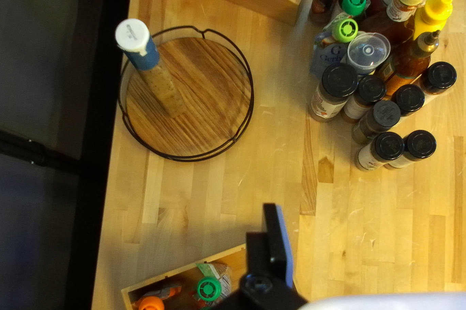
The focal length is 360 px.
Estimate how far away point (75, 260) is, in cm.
84.1
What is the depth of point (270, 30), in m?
0.68
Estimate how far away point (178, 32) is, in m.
0.69
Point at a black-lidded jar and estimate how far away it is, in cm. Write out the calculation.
Pixel: (381, 118)
Opposite edges: (366, 113), (384, 131)
Apparent size = √((384 - 366)² + (131 - 113)²) = 25 px
Real size ≈ 4.1 cm
Distance = focal length · real size / apparent size = 360 · 4.1 / 25 = 59.0 cm
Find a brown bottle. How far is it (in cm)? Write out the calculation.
Pixel: (406, 63)
Opposite edges: (399, 47), (421, 73)
Apparent size = √((421 - 399)² + (73 - 47)²) = 34 px
Real size ≈ 5.3 cm
Distance = focal length · real size / apparent size = 360 · 5.3 / 34 = 56.1 cm
